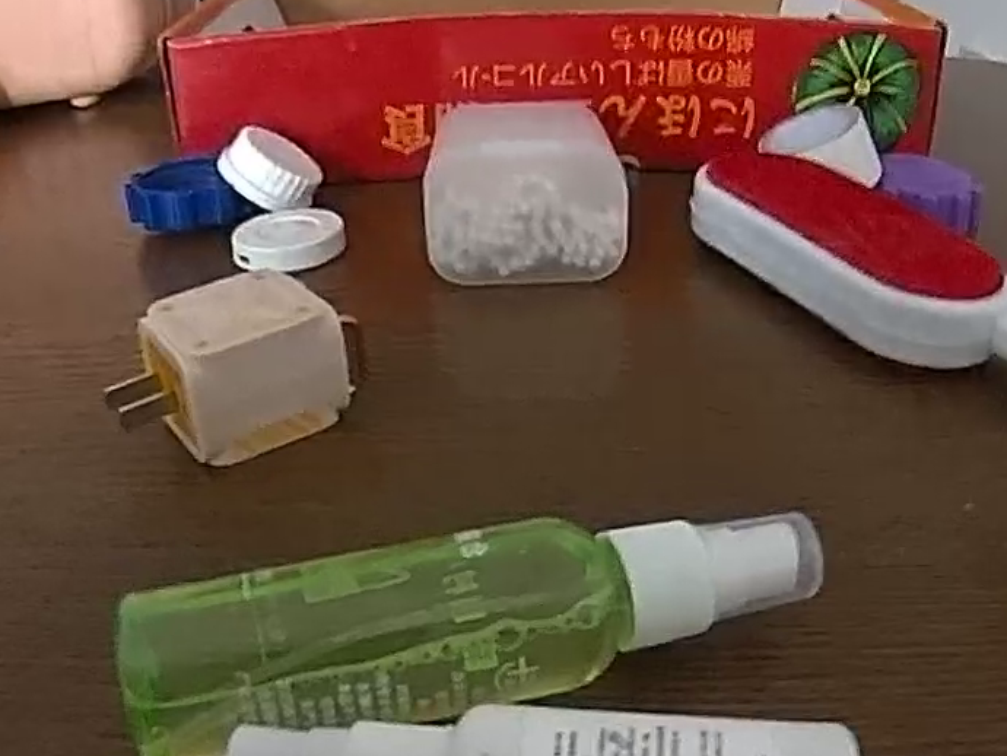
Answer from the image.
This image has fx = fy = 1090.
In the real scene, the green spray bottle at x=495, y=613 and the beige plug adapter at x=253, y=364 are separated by 11.1 cm, point to point.
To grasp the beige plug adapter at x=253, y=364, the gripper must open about 5.7 cm.
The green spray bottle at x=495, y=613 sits 18.2 cm from the camera.
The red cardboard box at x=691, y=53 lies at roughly 40.8 cm from the camera.
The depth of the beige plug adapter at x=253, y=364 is 25.8 cm.
